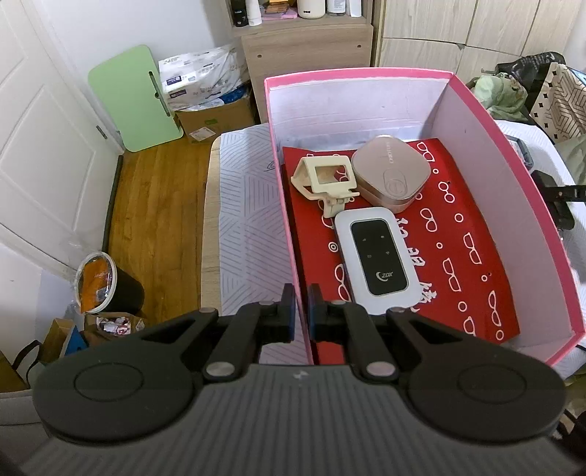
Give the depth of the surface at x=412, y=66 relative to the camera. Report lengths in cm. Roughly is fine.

88 cm

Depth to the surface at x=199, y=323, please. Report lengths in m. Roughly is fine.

0.08 m

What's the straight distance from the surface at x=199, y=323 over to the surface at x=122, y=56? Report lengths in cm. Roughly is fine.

129 cm

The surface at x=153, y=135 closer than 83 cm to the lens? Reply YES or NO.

NO

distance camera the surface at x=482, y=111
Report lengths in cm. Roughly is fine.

22 cm

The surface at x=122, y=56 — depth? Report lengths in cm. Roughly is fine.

84 cm

